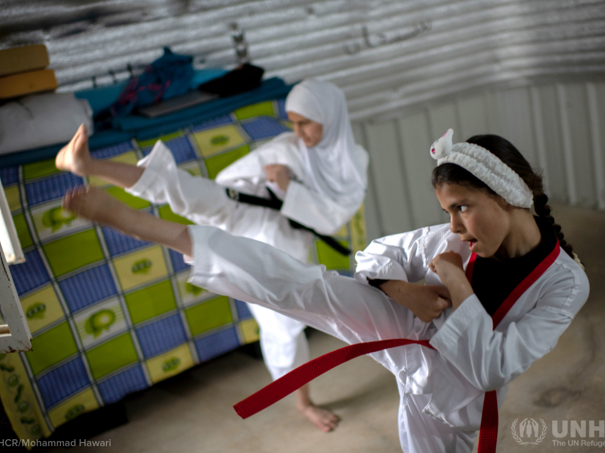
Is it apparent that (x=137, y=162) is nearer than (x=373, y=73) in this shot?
Yes

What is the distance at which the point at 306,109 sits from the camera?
2.33 metres

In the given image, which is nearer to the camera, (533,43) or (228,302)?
(228,302)

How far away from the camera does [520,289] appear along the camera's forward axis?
52.4 inches

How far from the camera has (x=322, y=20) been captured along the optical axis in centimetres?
352

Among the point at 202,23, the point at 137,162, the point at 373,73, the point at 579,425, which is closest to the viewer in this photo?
the point at 579,425

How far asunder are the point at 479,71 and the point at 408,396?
3567 millimetres

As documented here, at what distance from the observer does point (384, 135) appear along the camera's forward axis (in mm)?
4153

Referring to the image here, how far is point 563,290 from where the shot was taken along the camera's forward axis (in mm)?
1280

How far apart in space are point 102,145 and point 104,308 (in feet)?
2.62

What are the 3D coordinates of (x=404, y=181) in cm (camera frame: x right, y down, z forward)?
(86, -38, 431)

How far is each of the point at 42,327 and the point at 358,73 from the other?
273 centimetres

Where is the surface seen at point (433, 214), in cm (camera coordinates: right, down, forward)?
(115, -11, 446)

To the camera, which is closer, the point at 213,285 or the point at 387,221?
the point at 213,285

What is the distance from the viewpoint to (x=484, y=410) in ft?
4.43

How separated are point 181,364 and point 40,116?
1.41 meters

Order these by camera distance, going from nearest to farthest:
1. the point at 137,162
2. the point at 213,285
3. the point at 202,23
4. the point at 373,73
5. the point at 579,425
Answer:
the point at 213,285 → the point at 579,425 → the point at 137,162 → the point at 202,23 → the point at 373,73

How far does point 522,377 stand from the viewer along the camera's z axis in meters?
2.51

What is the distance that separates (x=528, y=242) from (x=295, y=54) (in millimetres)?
2562

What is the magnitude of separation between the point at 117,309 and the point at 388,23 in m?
2.77

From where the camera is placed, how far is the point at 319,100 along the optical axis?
2.35 meters

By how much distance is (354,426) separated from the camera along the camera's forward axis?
7.89 feet

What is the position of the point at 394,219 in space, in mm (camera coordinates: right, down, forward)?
(783, -61, 4342)
